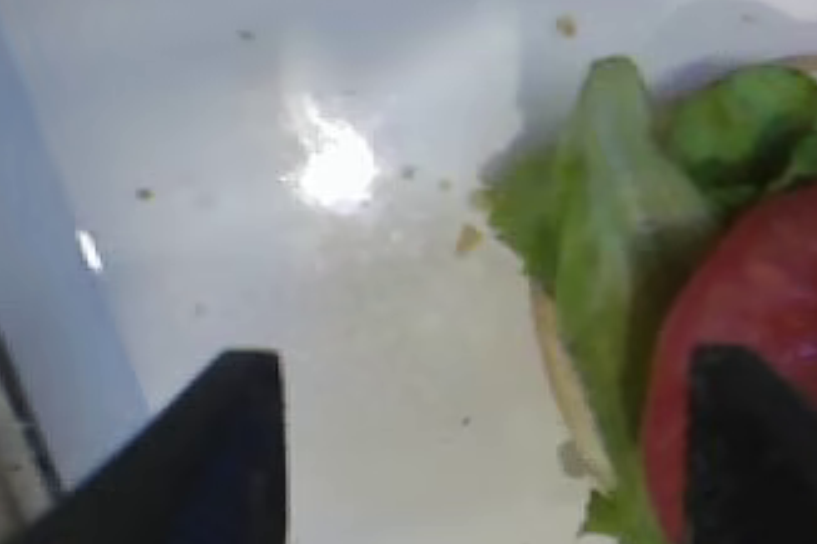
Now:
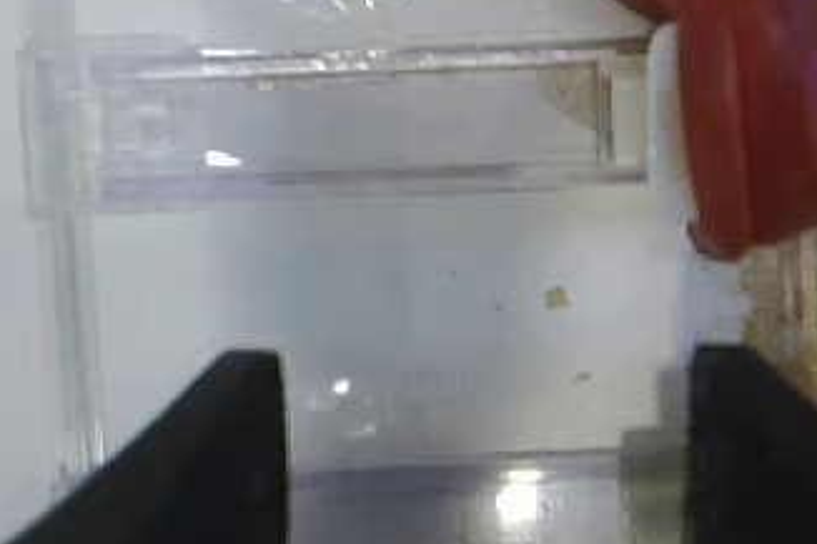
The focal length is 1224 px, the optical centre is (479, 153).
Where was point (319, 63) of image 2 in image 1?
out of view
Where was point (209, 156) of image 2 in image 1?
out of view
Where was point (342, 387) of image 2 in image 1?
out of view
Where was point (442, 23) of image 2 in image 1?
out of view
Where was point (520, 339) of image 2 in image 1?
out of view
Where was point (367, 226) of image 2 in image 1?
out of view
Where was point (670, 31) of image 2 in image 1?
out of view
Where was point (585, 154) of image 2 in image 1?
out of view
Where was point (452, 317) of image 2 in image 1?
out of view
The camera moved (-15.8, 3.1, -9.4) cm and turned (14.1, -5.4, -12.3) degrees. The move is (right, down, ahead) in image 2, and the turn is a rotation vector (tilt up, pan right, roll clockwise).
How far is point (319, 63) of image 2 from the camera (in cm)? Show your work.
Same point in image 1: out of view, so can't triangulate
Depth by eye ≈ 28.2 cm
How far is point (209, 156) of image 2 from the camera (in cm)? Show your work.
Same point in image 1: out of view, so can't triangulate
Depth by eye ≈ 28.5 cm
